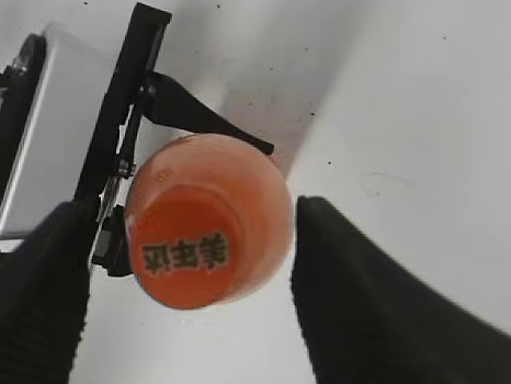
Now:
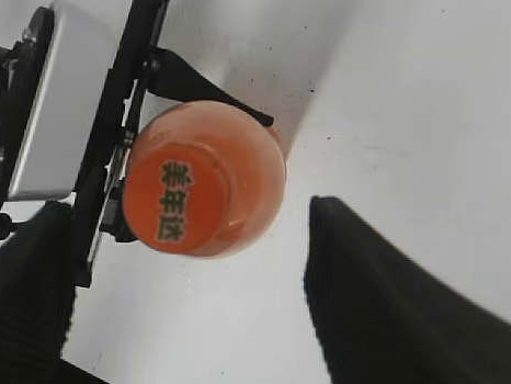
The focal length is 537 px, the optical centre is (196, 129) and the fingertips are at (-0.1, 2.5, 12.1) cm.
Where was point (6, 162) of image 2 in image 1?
out of view
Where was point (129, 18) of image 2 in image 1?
[126, 40]
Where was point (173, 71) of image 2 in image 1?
[171, 98]
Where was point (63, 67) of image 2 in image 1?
[54, 98]
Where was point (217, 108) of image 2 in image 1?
[222, 143]
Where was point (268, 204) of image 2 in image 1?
[278, 245]
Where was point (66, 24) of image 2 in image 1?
[58, 53]
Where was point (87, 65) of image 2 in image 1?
[80, 96]
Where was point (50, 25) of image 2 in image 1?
[42, 54]
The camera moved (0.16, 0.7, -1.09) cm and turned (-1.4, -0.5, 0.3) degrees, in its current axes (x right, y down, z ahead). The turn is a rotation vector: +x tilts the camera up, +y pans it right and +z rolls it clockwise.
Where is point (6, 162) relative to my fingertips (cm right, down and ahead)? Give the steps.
Same point in image 1: out of view, so can't triangulate
Estimated depth ≈ 18.7 cm
Right of the camera = (x - centre x) · depth / focal length = (6 - 196) · 18.7 / 537 = -6.6 cm
Down from the camera = (y - centre y) · depth / focal length = (162 - 129) · 18.7 / 537 = 1.1 cm
Offset = (right, down, depth) - fingertips = (-6.6, 1.1, 18.7) - (-0.1, 2.5, 12.1) = (-6.5, -1.4, 6.6) cm
Between the fingers? no
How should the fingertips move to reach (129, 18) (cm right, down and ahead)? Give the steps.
Same point in image 1: (126, 40)
Lens distortion: small
Corrected for the turn = (126, 40) rotated by (1.4, 0.5, -0.3) degrees = (130, 27)
Disparity in y = 27 - 18 = 9 px, too small to triangulate
Estimated depth ≈ 27.7 cm
Right of the camera = (x - centre x) · depth / focal length = (129 - 196) · 27.7 / 537 = -3.5 cm
Down from the camera = (y - centre y) · depth / focal length = (18 - 129) · 27.7 / 537 = -5.7 cm
Offset = (right, down, depth) - fingertips = (-3.5, -5.7, 27.7) - (-0.1, 2.5, 12.1) = (-3.4, -8.2, 15.6) cm
Between the fingers? no
